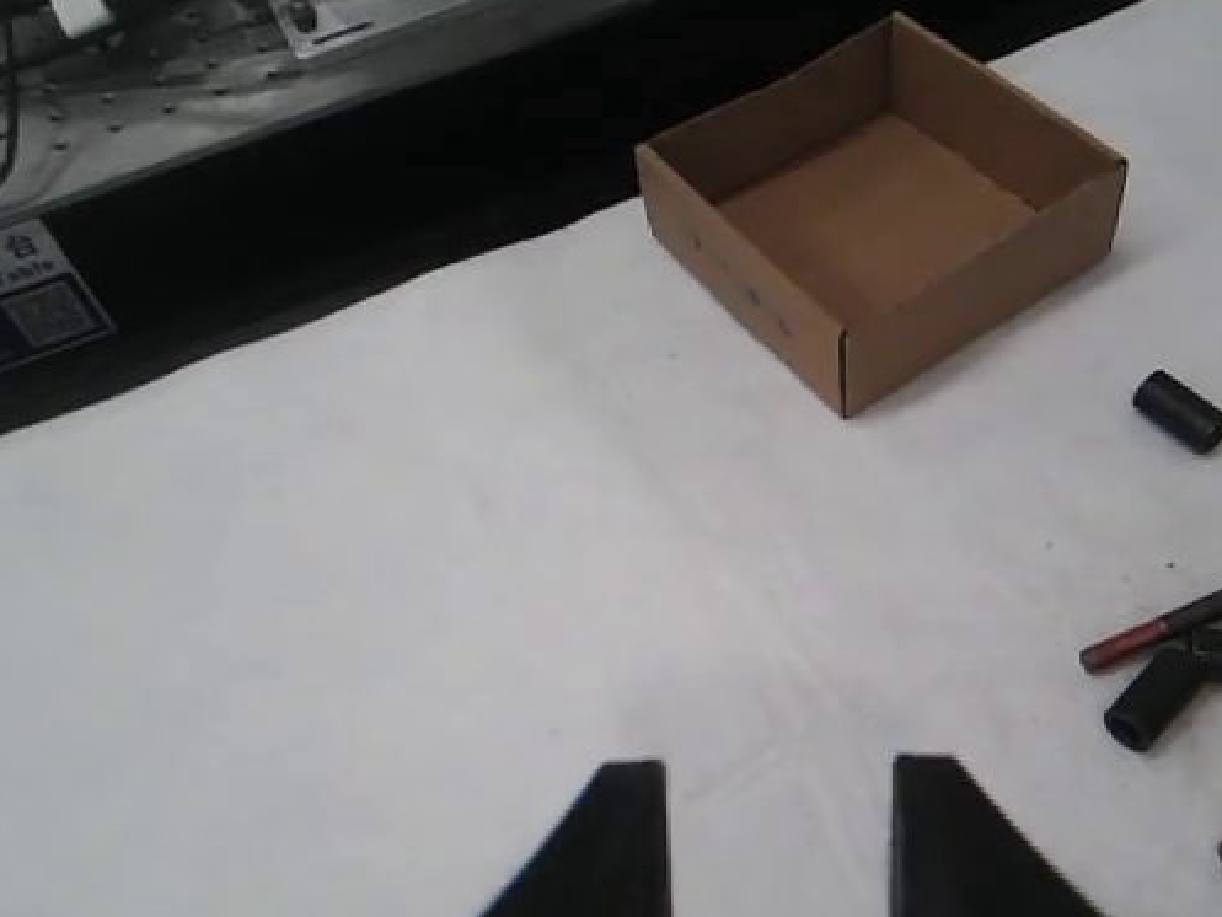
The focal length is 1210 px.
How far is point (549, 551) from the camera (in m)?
0.473
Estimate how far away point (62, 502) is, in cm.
50.8
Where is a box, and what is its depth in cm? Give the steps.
Position in the image: (883, 202)
Edges: (719, 298), (1035, 99)
Apparent size = sqrt((1035 - 719)**2 + (298 - 99)**2) = 373 px
True size ~ 16.1 cm
Depth = focal length * true size / apparent size = 1210 * 16.1 / 373 = 52.2 cm
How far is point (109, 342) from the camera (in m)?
0.600
